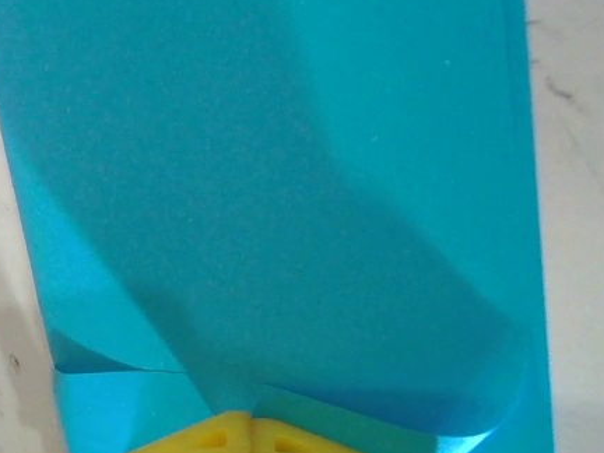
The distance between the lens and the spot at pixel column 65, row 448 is 126mm.
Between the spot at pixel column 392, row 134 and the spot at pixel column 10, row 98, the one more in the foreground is the spot at pixel column 392, row 134.
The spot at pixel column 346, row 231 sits 77mm from the camera.
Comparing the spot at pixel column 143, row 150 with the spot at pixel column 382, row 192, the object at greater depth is the spot at pixel column 143, row 150.
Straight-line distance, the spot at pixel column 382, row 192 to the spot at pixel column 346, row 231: 8mm.
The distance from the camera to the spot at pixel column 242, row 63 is 80mm.
